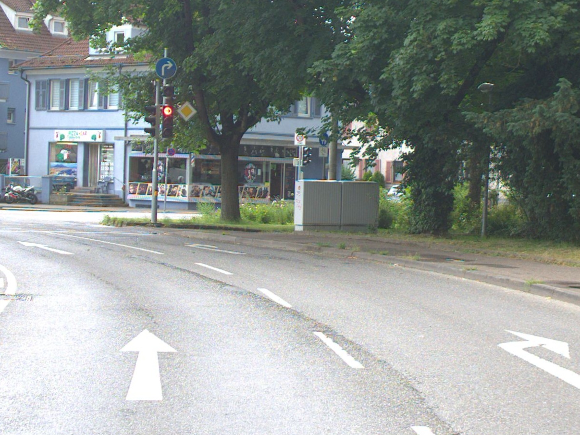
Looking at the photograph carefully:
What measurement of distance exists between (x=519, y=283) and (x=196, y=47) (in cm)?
2827

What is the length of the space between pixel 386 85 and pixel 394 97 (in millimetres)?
341

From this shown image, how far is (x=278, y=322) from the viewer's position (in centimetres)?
1703

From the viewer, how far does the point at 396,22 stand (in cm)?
2985

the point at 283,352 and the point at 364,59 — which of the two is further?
the point at 364,59

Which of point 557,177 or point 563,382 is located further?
point 557,177

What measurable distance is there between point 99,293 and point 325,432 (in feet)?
35.2

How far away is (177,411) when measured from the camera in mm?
10528

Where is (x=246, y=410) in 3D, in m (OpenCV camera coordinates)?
(-0.28, 1.24, 10.67)

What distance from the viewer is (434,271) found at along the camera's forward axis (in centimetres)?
2564

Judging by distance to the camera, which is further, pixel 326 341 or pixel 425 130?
pixel 425 130

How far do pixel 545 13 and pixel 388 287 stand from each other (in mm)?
6850

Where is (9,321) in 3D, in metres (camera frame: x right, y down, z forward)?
(-2.80, 1.03, 16.43)

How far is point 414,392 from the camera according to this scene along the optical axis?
1170cm

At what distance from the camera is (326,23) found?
3613 centimetres

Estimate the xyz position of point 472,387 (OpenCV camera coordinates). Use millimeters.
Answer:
(1313, 1214, 11877)

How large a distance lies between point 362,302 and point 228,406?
855cm

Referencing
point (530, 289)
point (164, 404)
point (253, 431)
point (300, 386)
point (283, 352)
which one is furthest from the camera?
point (530, 289)

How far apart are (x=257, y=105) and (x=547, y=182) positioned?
69.2 feet

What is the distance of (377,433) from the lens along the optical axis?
9821 millimetres

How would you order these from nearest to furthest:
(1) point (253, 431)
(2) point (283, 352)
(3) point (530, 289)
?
(1) point (253, 431)
(2) point (283, 352)
(3) point (530, 289)

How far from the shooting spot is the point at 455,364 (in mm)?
13368

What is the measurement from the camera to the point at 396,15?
29.9 m
